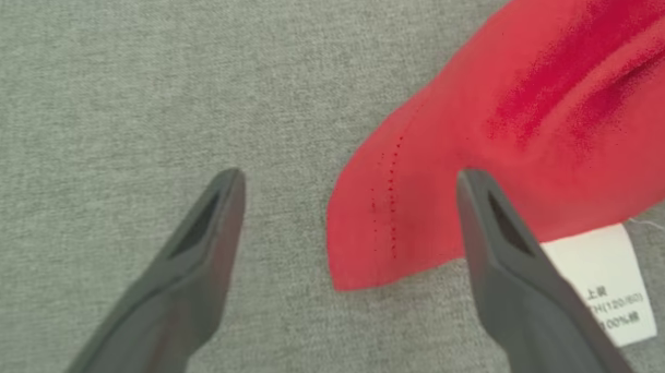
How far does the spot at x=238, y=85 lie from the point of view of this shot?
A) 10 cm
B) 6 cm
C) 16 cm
C) 16 cm

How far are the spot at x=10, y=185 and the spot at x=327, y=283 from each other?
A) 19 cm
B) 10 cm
B) 10 cm

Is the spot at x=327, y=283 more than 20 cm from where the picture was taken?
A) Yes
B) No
B) No

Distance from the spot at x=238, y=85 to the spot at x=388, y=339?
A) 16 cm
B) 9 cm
B) 9 cm

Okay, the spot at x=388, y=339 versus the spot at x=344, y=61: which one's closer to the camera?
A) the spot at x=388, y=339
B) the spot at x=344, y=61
A) the spot at x=388, y=339

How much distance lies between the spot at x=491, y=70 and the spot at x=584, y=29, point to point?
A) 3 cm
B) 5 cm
A) 3 cm

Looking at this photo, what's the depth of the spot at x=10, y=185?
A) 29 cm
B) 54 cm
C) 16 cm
C) 16 cm

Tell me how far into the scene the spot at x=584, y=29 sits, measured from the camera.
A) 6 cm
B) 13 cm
B) 13 cm

